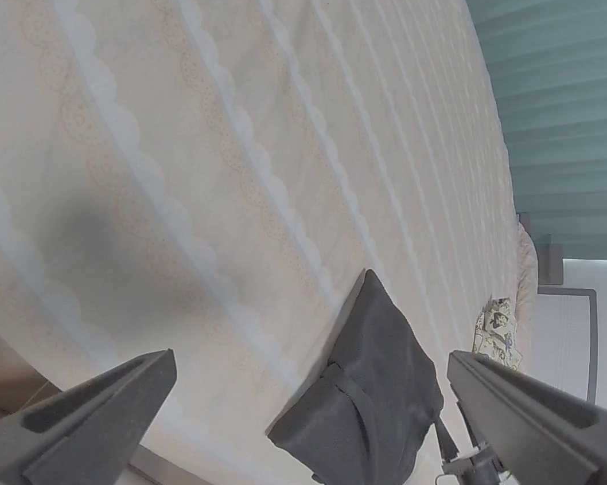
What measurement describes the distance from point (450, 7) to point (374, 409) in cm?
98.5

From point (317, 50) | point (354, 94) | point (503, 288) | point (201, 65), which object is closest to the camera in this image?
point (201, 65)

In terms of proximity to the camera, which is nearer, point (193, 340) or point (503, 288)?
point (193, 340)

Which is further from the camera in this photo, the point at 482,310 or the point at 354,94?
the point at 482,310

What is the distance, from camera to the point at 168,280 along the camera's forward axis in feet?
0.53

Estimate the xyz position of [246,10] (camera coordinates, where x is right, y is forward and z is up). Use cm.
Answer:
(-4.5, 18.5, 17.6)

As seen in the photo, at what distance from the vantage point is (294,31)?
221 millimetres

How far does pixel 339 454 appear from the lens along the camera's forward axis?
0.760 ft

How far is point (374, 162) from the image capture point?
1.028ft

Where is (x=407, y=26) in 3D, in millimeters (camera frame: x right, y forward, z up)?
(170, 395, 350)

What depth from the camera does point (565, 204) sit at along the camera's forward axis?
139.4 centimetres

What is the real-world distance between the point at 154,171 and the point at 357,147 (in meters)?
0.20

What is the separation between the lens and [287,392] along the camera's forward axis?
227 mm

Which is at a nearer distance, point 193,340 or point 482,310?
point 193,340

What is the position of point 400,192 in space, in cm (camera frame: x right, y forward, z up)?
(12.2, 35.8, 6.2)

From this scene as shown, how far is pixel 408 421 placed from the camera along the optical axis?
0.34 metres

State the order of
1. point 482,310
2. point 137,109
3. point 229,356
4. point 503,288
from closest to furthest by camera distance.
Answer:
point 137,109 < point 229,356 < point 482,310 < point 503,288

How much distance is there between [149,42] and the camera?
0.14 metres

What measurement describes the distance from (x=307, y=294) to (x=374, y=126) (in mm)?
200

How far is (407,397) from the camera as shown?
12.99 inches

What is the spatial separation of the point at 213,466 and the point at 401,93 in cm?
45.3

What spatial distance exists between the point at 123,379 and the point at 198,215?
0.379 feet

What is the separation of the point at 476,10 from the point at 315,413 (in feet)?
5.56
